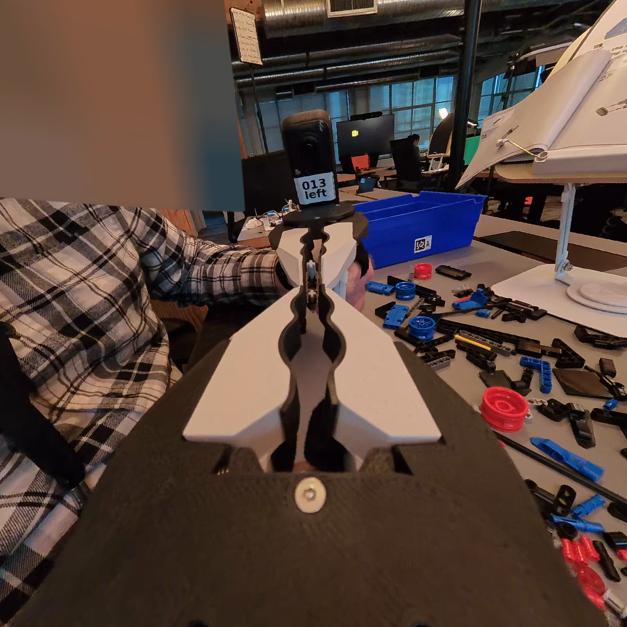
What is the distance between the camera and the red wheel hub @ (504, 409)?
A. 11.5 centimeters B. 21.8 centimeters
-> B.
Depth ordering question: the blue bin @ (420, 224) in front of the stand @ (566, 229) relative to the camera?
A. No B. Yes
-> A.
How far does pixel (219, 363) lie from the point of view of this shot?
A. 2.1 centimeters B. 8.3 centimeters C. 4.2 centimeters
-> B.
